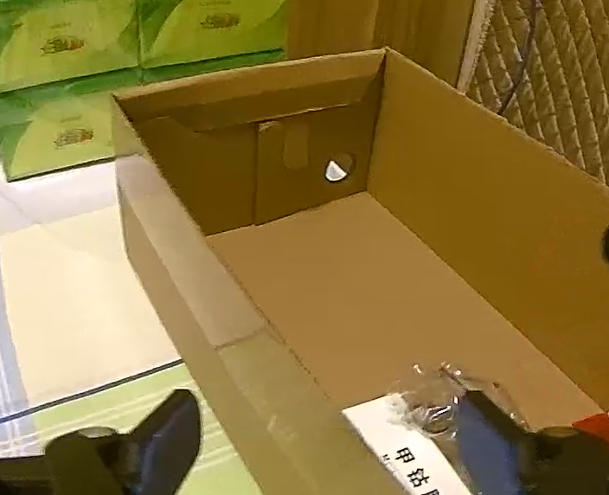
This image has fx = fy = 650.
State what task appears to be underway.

The gripper seems to be putting items into a box or taking them out of it.

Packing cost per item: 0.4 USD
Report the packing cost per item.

The packing cost is 0.4 USD per item.

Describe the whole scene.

An open cardboard box sits on a surface with a pale, green and blue pattern, with a clear plastic item and a white label near the gripper's dark fingers. Green boxes are stacked behind it on the left, and a beige quilted fabric is visible at the upper right. A bit of something red shows at the right edge.

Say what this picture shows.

A gripper is held over an open brown cardboard box with a clear plastic item and a white label with black characters near its front end.

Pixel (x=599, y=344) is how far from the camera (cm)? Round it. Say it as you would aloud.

thirty-five centimetres

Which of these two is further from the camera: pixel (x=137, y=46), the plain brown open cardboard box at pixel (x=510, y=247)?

pixel (x=137, y=46)

